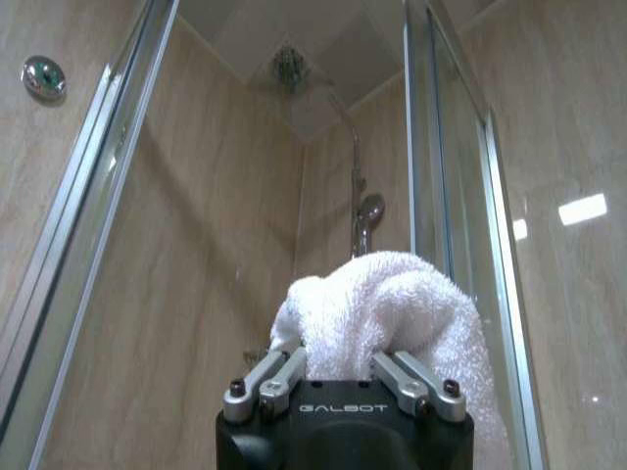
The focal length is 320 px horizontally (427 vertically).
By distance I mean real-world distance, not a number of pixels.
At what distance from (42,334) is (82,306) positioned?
0.070 meters

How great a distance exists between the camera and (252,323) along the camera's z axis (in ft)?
3.884

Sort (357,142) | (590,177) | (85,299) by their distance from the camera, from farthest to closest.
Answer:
(357,142)
(590,177)
(85,299)

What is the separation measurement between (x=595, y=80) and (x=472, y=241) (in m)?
0.466

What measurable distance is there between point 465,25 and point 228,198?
99.9 centimetres

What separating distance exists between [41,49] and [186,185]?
45.7 centimetres

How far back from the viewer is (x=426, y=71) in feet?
2.268

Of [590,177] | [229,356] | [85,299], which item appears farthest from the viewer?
[229,356]

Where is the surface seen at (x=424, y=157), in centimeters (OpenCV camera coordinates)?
(21.2, -12.0, 62.5)

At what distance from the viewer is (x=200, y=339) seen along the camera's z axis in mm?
1038

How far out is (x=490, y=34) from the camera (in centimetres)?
108.8

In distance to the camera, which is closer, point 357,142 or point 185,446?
point 185,446

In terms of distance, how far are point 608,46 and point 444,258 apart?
70.4cm

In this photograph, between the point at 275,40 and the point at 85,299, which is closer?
the point at 85,299

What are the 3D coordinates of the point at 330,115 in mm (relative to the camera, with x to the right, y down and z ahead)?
(66, -434, 1495)

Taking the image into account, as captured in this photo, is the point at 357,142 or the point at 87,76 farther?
the point at 357,142

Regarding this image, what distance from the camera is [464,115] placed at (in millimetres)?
877

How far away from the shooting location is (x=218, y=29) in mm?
1260

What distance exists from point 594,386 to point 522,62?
0.713 m

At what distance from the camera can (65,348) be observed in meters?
0.452

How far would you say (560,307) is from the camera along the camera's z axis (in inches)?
28.54

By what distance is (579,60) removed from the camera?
86.0 cm

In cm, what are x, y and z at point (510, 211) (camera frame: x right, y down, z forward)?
(53.3, -5.7, 87.2)
